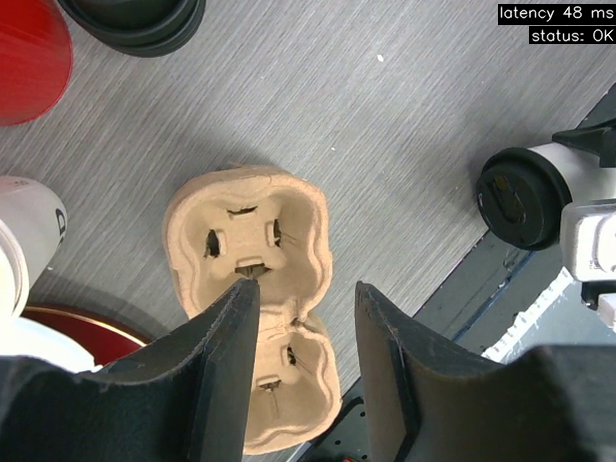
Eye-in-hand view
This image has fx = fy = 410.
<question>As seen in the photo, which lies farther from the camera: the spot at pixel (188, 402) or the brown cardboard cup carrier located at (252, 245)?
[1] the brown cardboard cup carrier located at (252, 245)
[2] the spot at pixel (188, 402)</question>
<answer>[1]</answer>
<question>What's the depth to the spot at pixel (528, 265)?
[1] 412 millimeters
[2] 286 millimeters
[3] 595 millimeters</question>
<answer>[1]</answer>
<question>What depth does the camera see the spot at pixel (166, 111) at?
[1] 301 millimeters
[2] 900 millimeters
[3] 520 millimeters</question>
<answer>[1]</answer>
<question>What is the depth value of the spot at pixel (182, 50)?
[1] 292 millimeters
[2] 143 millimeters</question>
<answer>[1]</answer>
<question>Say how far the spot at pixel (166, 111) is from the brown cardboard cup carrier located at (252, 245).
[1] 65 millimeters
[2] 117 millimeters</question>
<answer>[2]</answer>
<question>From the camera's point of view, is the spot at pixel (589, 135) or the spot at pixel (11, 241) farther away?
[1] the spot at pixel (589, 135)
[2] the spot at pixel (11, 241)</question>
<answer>[1]</answer>
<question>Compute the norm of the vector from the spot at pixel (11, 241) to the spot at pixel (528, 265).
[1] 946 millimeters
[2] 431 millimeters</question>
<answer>[2]</answer>
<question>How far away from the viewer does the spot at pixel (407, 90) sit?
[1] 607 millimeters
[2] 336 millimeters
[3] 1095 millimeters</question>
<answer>[2]</answer>
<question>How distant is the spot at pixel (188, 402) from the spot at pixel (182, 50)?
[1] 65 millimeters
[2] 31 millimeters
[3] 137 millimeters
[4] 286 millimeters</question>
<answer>[4]</answer>
